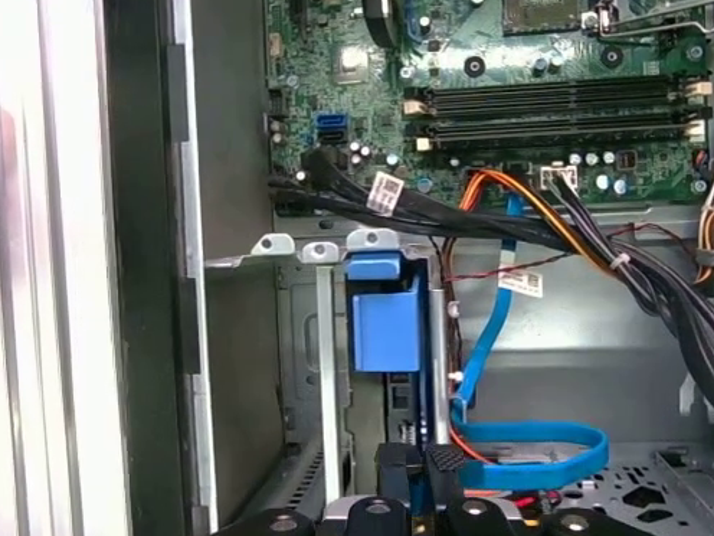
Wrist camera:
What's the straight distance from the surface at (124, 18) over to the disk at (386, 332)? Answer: Around 0.132 m.
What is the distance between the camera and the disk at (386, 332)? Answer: Around 0.192 m.
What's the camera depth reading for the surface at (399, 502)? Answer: Around 0.120 m.
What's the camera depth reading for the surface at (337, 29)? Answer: Around 0.329 m.
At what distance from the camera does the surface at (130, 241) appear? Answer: Around 0.186 m.
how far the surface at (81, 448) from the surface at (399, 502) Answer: Around 0.341 m.
